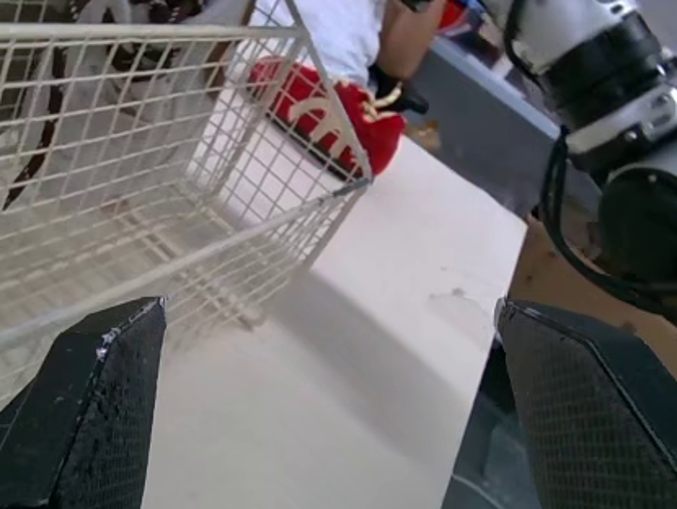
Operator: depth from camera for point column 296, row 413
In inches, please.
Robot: 13.1
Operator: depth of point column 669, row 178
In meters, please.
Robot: 0.320
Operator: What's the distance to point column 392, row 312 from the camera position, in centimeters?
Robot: 46.0
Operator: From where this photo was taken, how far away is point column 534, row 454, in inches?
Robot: 3.6
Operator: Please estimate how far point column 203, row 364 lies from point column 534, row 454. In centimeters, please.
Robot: 25.0
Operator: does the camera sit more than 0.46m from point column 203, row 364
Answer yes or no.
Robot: no
